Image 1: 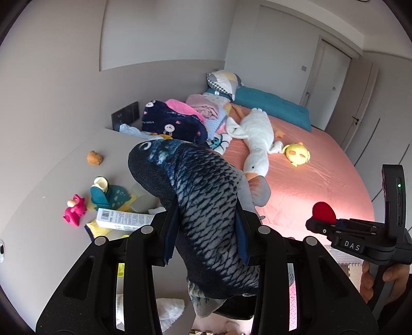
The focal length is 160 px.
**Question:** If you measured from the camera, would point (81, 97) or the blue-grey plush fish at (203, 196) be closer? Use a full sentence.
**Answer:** Weighing point (81, 97) against the blue-grey plush fish at (203, 196) for camera distance, the nearer is the blue-grey plush fish at (203, 196).

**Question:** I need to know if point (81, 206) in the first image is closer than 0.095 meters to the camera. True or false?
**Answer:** False

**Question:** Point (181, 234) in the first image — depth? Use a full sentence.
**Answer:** The camera sees point (181, 234) in the first image at a depth of 0.099 meters.

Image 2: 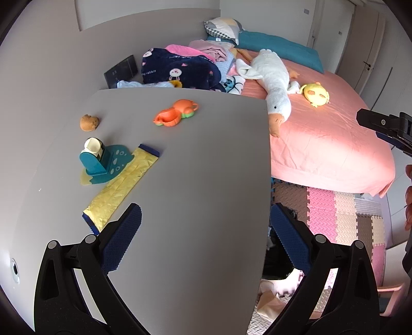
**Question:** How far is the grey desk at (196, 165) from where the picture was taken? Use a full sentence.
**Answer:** The estimated depth of the grey desk at (196, 165) from the camera is 0.227 meters.

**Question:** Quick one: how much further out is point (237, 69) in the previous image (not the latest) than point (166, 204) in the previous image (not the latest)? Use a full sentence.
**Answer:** Subtracting the depth of point (166, 204) in the previous image (not the latest) from that of point (237, 69) in the previous image (not the latest) gives 2.311 meters.

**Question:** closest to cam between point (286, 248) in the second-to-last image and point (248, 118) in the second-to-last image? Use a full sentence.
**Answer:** Between point (286, 248) in the second-to-last image and point (248, 118) in the second-to-last image, the one that comes first in depth is point (286, 248) in the second-to-last image.

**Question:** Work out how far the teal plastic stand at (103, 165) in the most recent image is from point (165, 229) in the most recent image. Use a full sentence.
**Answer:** distance from the teal plastic stand at (103, 165) in the most recent image to point (165, 229) in the most recent image is roughly 0.137 meters

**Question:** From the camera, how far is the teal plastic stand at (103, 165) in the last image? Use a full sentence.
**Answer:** Along the camera's viewing axis, the teal plastic stand at (103, 165) in the last image is 0.206 meters out.

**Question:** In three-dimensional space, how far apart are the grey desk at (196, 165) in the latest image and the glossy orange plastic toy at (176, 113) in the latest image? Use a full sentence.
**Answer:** Taking depth into account, the grey desk at (196, 165) in the latest image and the glossy orange plastic toy at (176, 113) in the latest image are 0.103 meters apart.

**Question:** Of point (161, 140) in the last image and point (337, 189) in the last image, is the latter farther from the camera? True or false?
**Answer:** True

